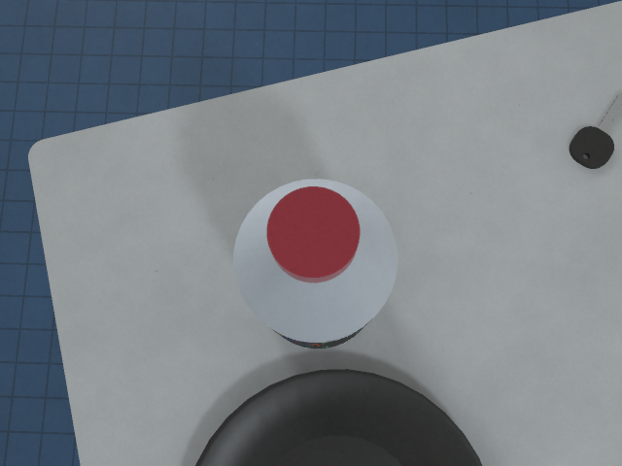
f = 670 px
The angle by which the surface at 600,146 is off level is 0 degrees.
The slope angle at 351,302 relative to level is 60 degrees.
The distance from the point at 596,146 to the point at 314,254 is 10 inches.
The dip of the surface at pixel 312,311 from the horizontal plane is 60 degrees.
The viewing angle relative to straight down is 11 degrees.
